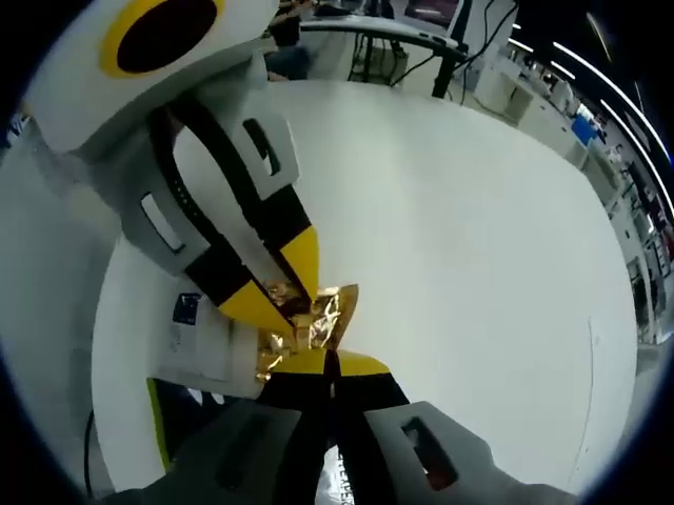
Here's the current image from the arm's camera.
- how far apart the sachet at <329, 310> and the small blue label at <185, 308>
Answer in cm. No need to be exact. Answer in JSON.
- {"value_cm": 10}
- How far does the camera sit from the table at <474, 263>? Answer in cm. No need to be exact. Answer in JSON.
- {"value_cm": 16}
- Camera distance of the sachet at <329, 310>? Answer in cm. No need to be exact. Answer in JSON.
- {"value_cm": 14}
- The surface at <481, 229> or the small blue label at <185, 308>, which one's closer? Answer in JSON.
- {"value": "small blue label at <185, 308>"}
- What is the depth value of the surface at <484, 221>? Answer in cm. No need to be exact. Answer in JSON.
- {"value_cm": 18}
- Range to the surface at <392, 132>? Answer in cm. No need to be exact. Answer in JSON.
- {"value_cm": 24}
